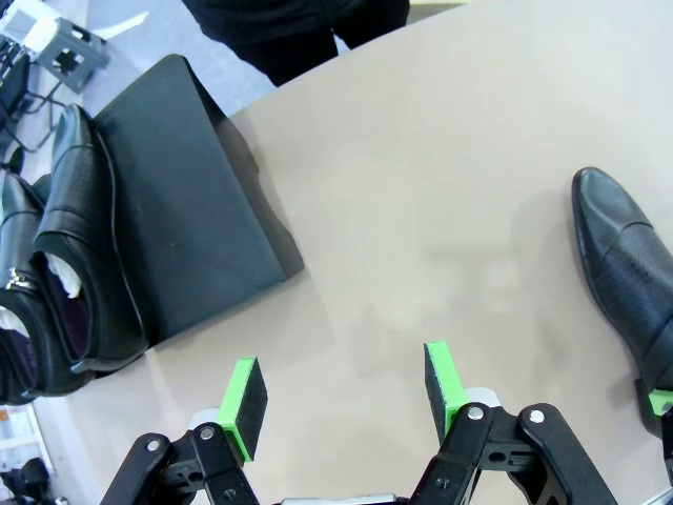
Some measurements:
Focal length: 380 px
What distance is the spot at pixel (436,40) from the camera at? approximately 36.7 cm
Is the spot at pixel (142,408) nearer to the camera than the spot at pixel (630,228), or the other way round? the spot at pixel (630,228)
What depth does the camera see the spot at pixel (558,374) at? approximately 30.1 cm
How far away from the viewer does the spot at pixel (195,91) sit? approximately 30.8 cm
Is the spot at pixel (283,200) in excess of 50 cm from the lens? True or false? false
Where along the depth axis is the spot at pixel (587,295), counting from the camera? approximately 30.1 cm
